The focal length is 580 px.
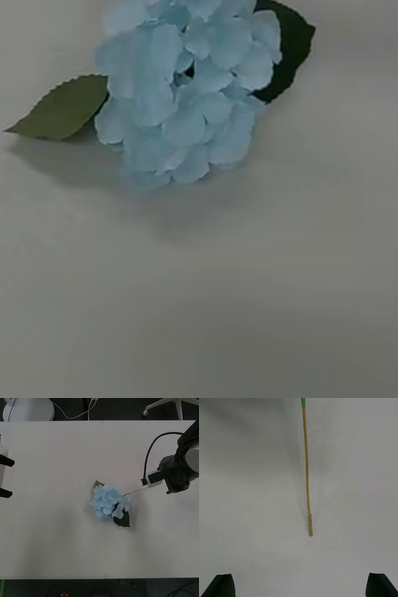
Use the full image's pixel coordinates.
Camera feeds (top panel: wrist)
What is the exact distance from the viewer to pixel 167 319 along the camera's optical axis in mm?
382

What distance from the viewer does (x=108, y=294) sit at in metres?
0.381

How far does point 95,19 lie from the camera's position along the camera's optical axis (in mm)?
474

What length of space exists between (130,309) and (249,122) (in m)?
0.148

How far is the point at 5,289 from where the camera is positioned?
1.207 feet

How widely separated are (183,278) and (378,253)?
149 millimetres

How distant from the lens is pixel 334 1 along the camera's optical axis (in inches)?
21.01

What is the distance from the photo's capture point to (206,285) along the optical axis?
39.8 cm

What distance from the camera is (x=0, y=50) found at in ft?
1.458

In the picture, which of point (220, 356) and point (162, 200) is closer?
point (220, 356)

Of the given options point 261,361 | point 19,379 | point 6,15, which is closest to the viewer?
point 19,379

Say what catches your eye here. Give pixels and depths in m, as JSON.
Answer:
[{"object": "bloom", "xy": [183, 68], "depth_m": 0.359}]

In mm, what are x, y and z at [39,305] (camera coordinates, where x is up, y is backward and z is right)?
(-70, -368, -105)

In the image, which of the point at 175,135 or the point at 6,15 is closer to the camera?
the point at 175,135

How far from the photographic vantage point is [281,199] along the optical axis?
43.9 cm

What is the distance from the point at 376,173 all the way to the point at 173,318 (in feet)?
0.665

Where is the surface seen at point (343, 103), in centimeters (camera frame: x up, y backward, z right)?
(7.6, -48.9, 11.6)
